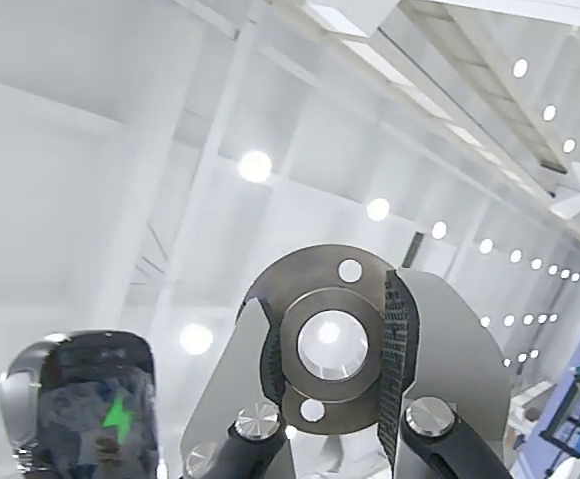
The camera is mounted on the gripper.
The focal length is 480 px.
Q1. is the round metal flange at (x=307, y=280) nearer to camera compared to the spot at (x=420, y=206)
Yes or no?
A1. yes

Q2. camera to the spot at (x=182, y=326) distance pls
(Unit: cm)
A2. 442.9cm

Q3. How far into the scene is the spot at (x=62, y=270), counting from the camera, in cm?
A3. 395.0cm

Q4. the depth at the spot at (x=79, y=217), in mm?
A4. 3919mm

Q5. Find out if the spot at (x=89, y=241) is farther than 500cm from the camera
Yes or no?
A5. no

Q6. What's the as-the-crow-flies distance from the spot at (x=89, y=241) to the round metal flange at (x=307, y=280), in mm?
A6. 4168mm

